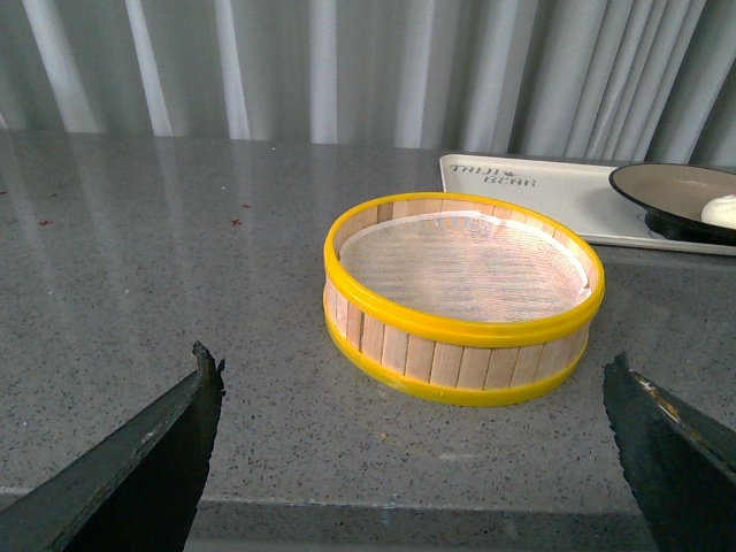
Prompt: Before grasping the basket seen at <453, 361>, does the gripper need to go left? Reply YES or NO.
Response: NO

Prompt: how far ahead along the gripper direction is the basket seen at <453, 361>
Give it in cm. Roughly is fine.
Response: 15

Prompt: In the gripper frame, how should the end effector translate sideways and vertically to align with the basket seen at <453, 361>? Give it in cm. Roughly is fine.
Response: right by 5, down by 12

